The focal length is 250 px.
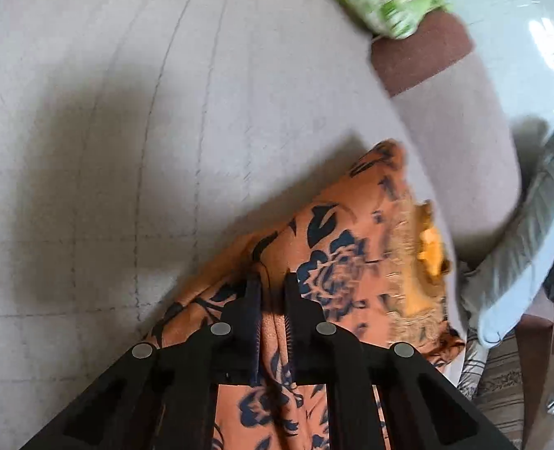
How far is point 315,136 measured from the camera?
214 mm

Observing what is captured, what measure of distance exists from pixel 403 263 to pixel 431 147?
269mm

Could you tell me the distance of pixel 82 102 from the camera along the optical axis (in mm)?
100

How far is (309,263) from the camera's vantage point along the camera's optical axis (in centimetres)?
14.7

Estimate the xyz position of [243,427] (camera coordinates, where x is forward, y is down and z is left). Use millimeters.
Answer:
(128, 135, 21)

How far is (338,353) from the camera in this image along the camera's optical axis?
0.07m

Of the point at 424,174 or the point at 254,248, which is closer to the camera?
the point at 254,248

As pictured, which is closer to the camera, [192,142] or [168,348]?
[168,348]

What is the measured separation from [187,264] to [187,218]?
26 millimetres

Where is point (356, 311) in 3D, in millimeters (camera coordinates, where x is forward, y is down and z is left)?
(197, 73, -67)

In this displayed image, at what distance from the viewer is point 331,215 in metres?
0.16

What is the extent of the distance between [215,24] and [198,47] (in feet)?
0.12

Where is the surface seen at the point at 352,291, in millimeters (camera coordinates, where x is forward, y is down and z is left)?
(192, 53, -61)

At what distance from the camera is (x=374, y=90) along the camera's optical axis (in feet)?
1.07

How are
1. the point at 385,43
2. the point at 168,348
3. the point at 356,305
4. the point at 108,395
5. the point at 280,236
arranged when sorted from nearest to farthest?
the point at 108,395 → the point at 168,348 → the point at 280,236 → the point at 356,305 → the point at 385,43

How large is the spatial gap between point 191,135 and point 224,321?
0.11 m

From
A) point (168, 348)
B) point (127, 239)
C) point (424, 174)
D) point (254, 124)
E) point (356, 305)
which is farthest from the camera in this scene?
point (424, 174)

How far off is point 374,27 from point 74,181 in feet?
1.39

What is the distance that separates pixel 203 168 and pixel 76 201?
77mm

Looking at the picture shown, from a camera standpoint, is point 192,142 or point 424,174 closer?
point 192,142

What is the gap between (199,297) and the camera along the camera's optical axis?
12.0cm

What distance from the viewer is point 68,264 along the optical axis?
0.09 metres

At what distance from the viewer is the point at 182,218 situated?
13.4cm
